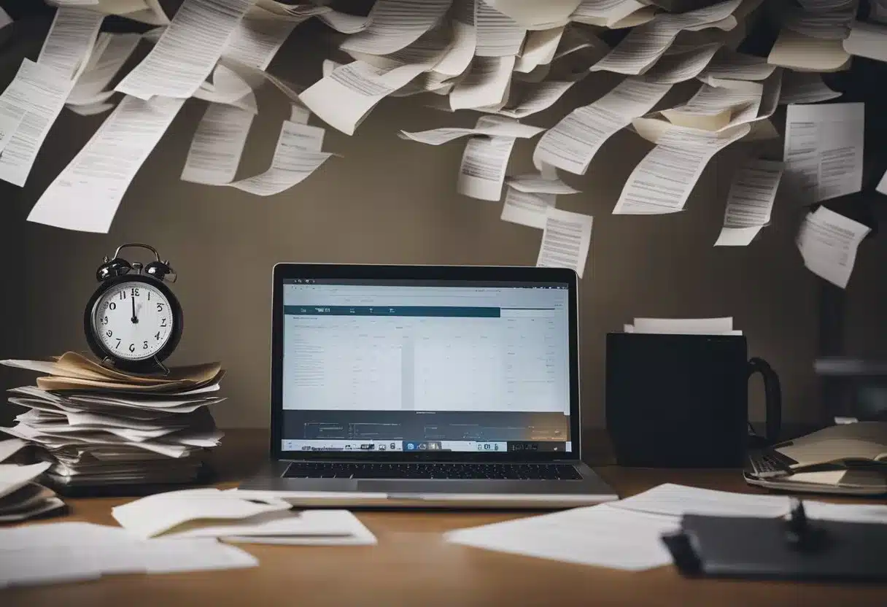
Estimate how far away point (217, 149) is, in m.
1.06
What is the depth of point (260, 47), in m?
0.98
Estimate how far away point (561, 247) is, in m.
1.08
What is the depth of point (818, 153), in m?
1.01
